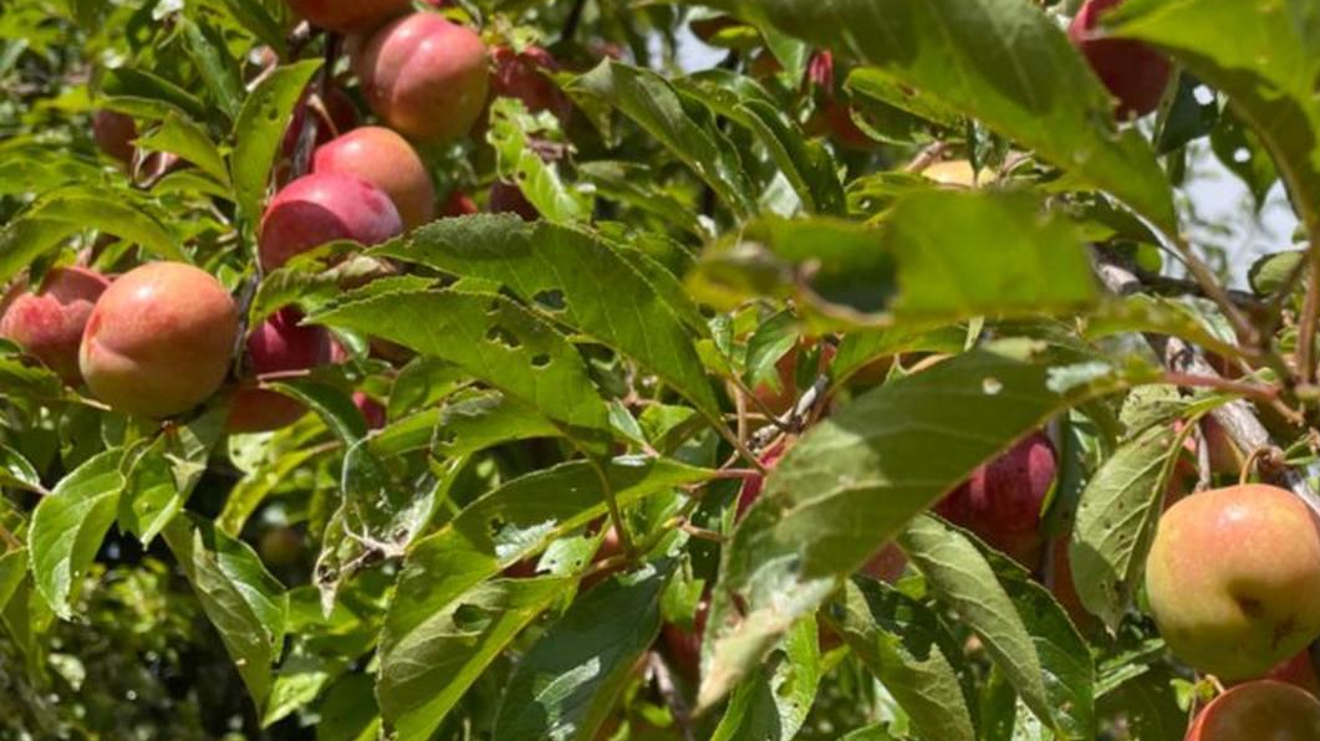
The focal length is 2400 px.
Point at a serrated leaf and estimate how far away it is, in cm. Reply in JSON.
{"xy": [953, 44], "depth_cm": 38.7}
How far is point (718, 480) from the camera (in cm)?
57.3
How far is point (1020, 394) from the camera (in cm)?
38.4
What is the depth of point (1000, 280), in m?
0.36
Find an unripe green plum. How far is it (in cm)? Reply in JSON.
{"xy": [1242, 578], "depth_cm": 50.4}
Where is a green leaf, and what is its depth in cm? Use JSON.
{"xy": [871, 484], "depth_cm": 38.3}
